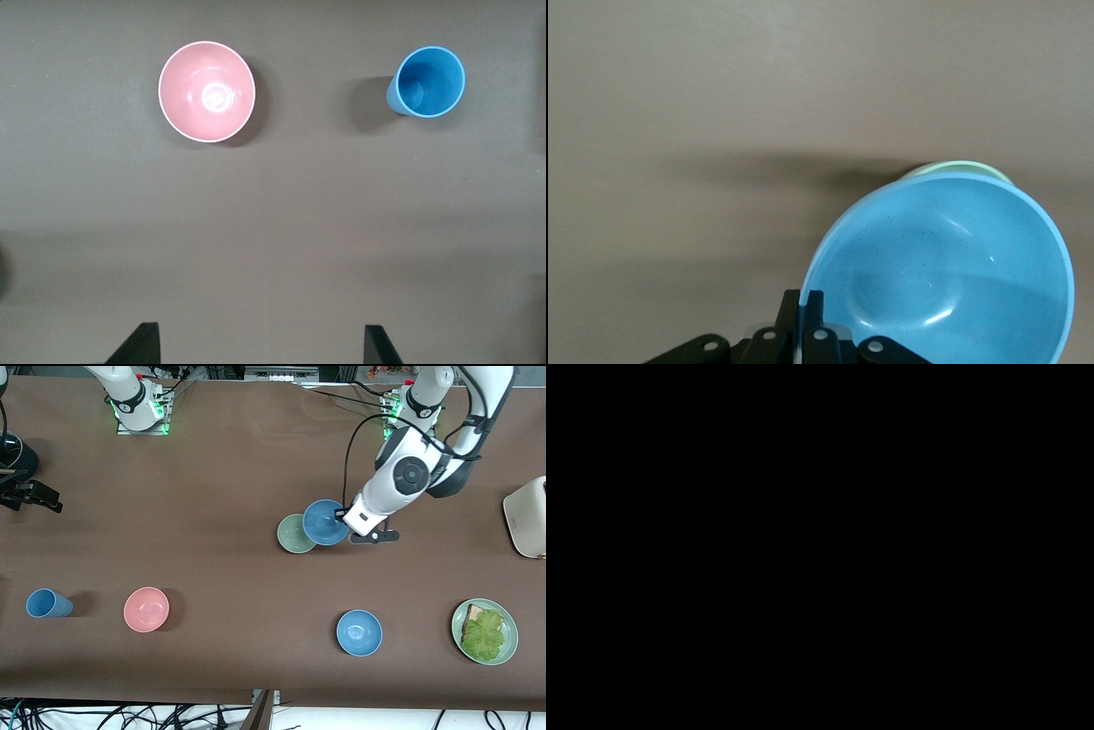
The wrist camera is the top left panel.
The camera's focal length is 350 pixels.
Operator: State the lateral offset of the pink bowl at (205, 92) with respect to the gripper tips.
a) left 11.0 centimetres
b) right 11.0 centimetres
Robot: a)
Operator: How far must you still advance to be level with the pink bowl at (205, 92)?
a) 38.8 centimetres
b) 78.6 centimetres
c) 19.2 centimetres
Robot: a)
